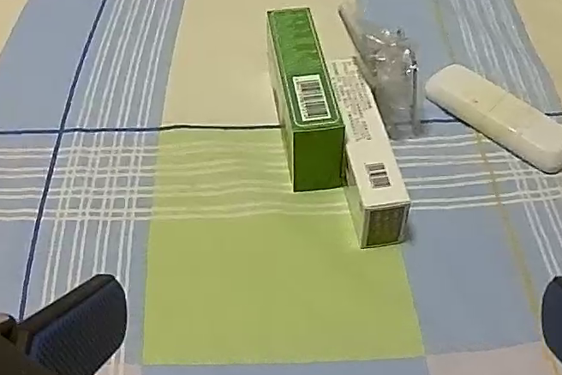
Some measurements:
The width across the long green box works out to 3.4 cm.
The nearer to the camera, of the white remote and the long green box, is the long green box.
